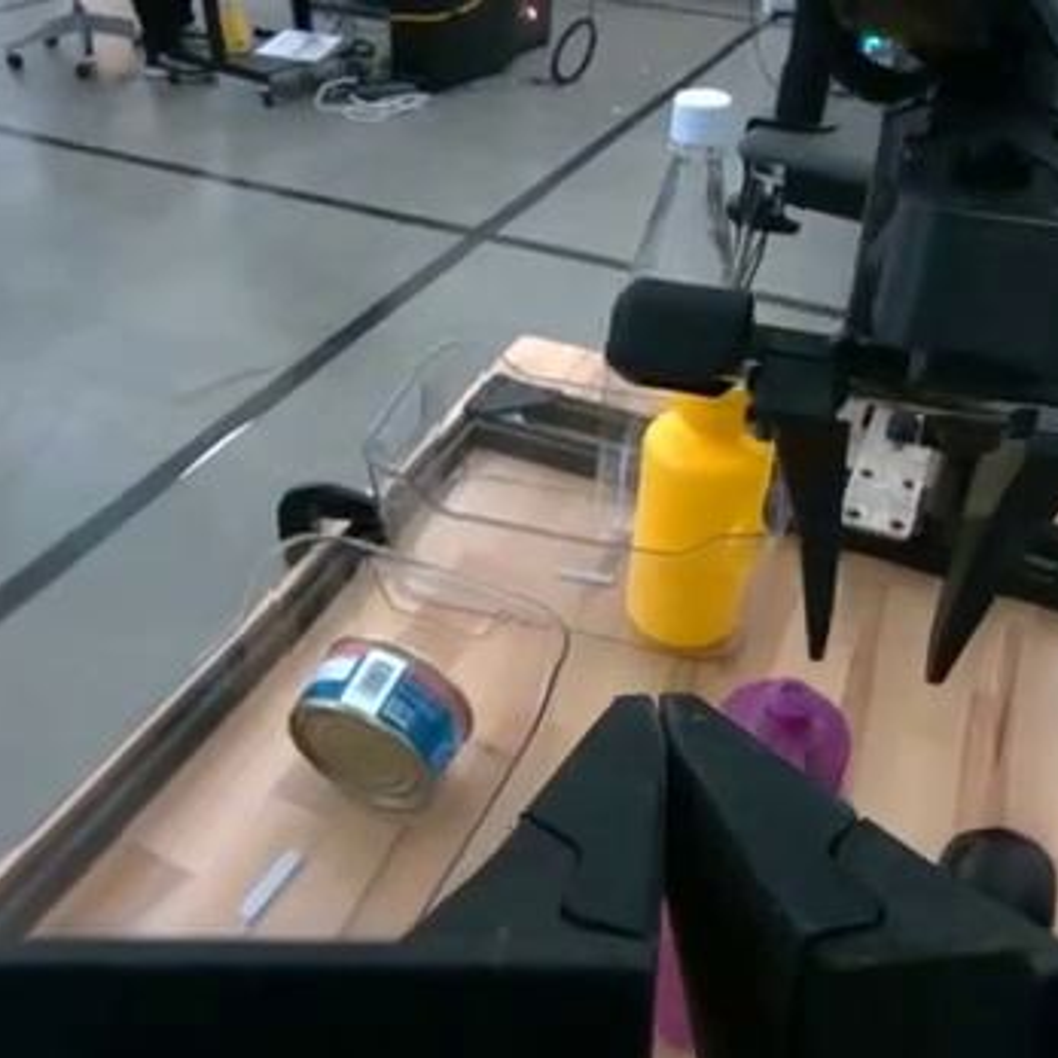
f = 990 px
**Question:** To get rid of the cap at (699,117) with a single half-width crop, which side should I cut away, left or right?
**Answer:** right

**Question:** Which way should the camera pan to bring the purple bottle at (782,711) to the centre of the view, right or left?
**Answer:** right

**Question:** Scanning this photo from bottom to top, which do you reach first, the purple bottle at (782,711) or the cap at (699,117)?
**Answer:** the purple bottle

